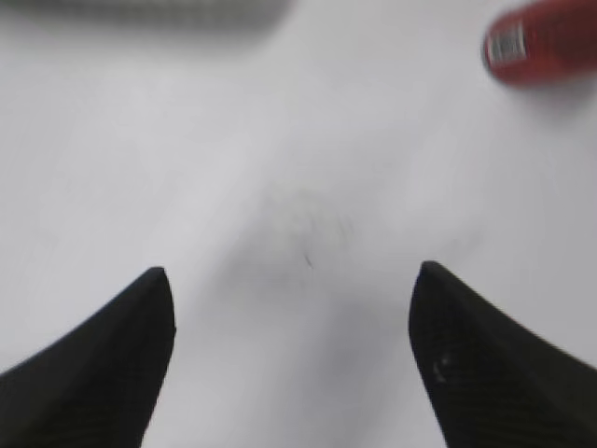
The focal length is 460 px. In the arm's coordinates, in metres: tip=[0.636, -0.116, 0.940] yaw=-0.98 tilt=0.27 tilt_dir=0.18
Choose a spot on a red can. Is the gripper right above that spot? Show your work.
Red can: pixel (544, 42)
Going straight down, the gripper lands at: (262, 203)
Offset right in the picture ~ 0.135 m
Offset up in the picture ~ 0.085 m
Picture right, in the arm's axes = (cos(yaw), sin(yaw)) = (cos(-0.98), sin(-0.98)) = (0.557, -0.830)
Picture up, in the arm's axes = (-sin(yaw), cos(yaw)) = (0.830, 0.557)
Move = offset right * picture right + offset up * picture up = 0.135 * (0.557, -0.830) + 0.085 * (0.830, 0.557) = (0.146, -0.065) m
New position = tip + move = (0.636, -0.116) + (0.146, -0.065) = (0.782, -0.181) m
Length of the move = sqrt(0.146**2 + (-0.065)**2) = 0.160 m
Lined up (within 0.02 m)? 0.160 >= 0.02, so no
